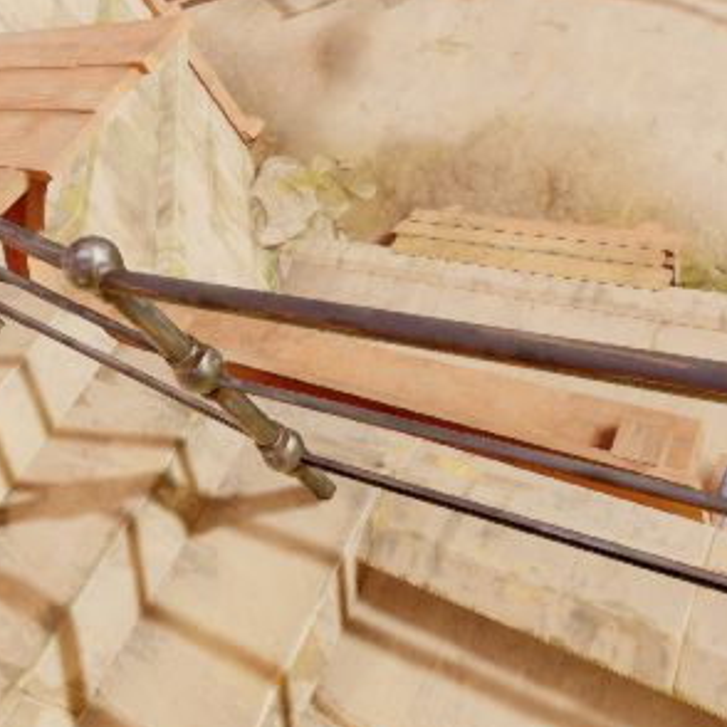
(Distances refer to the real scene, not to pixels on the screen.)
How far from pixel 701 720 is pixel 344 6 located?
10414 millimetres

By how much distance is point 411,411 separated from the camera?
2254 mm

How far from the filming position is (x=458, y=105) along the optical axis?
895 centimetres

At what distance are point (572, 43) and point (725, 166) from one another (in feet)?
8.13

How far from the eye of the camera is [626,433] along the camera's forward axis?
1.93 meters

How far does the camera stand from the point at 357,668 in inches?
79.3

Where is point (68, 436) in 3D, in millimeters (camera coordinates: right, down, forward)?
(-842, 190, 2364)

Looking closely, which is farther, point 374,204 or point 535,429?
point 374,204

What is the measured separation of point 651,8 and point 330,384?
26.7 ft

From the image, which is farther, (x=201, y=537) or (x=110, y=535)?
(x=201, y=537)

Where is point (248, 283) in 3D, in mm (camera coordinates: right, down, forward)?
(-1097, -820, 7673)

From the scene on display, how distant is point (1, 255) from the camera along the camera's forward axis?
15.9ft

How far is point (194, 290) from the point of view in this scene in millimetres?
1276

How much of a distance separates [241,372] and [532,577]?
1.28 metres

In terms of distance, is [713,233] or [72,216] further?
[713,233]

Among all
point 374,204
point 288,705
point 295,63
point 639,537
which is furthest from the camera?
point 295,63

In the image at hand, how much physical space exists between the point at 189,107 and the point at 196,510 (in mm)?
6636

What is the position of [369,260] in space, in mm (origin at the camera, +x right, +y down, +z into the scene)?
(76, -1062, 7831)

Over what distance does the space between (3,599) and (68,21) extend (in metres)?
5.49

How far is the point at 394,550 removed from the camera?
2.01 meters

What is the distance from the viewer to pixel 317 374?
2.51 m

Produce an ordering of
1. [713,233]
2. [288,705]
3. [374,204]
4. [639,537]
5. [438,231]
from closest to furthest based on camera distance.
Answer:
[639,537], [288,705], [713,233], [438,231], [374,204]

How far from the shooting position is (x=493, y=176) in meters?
8.08
